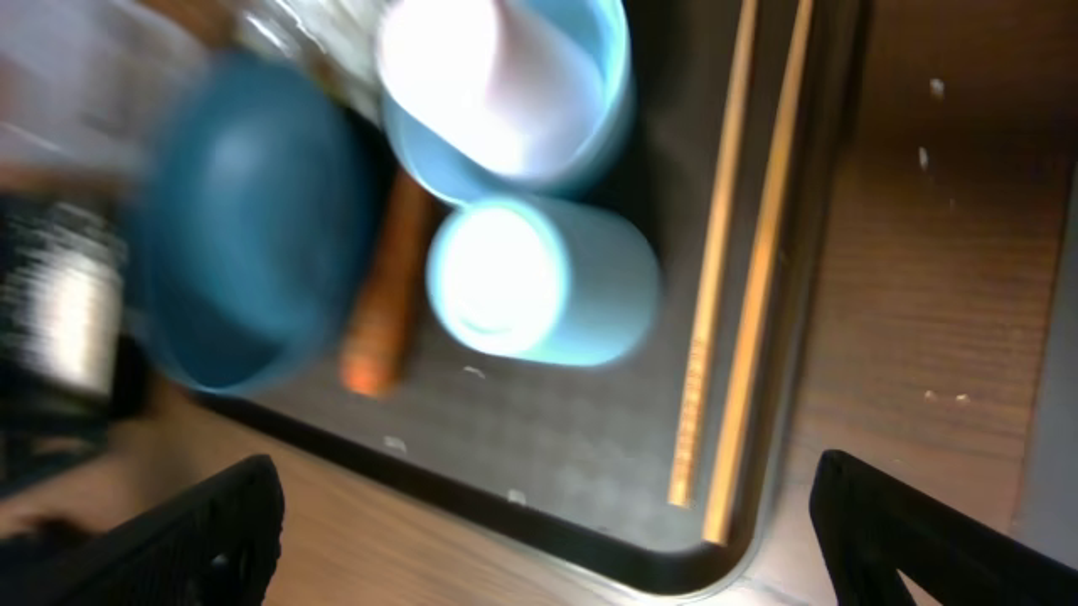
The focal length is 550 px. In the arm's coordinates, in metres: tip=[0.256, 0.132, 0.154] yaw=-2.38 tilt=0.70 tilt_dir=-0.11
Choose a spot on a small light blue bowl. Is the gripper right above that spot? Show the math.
Small light blue bowl: pixel (440, 170)
Going straight down, the gripper lands at: (709, 411)
Error right in the image ≈ -0.113 m
Error up in the image ≈ 0.109 m
Image right, in the arm's axes = (cos(yaw), sin(yaw)) = (cos(-2.38), sin(-2.38)) = (-0.724, -0.690)
Image up, in the arm's axes = (-sin(yaw), cos(yaw)) = (0.690, -0.724)
Move = error right · image right + error up · image up = -0.113 · (-0.724, -0.690) + 0.109 · (0.690, -0.724) = (0.157, -0.001) m
Target = tip + move = (0.256, 0.132) + (0.157, -0.001) = (0.413, 0.131) m
Length of the move = √(0.157² + (-0.001)²) = 0.157 m
Lined up (within 0.02 m)? 0.157 ≥ 0.02, so no
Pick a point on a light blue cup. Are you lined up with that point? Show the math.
Light blue cup: pixel (541, 263)
Going straight down, the gripper lands at: (709, 411)
Error right in the image ≈ -0.038 m
Error up in the image ≈ 0.054 m
Image right, in the arm's axes = (cos(yaw), sin(yaw)) = (cos(-2.38), sin(-2.38)) = (-0.724, -0.690)
Image up, in the arm's axes = (-sin(yaw), cos(yaw)) = (0.690, -0.724)
Move = error right · image right + error up · image up = -0.038 · (-0.724, -0.690) + 0.054 · (0.690, -0.724) = (0.065, -0.013) m
Target = tip + move = (0.256, 0.132) + (0.065, -0.013) = (0.321, 0.119) m
Length of the move = √(0.065² + (-0.013)²) = 0.066 m
Lined up (within 0.02 m)? 0.066 ≥ 0.02, so no
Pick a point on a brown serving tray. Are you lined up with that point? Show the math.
Brown serving tray: pixel (529, 445)
Going straight down, the gripper lands at: (709, 411)
Error right in the image ≈ -0.088 m
Error up in the image ≈ -0.023 m
Image right, in the arm's axes = (cos(yaw), sin(yaw)) = (cos(-2.38), sin(-2.38)) = (-0.724, -0.690)
Image up, in the arm's axes = (-sin(yaw), cos(yaw)) = (0.690, -0.724)
Move = error right · image right + error up · image up = -0.088 · (-0.724, -0.690) + (-0.023) · (0.690, -0.724) = (0.048, 0.077) m
Target = tip + move = (0.256, 0.132) + (0.048, 0.077) = (0.304, 0.209) m
Length of the move = √(0.048² + 0.077²) = 0.091 m
Lined up (within 0.02 m)? 0.091 ≥ 0.02, so no
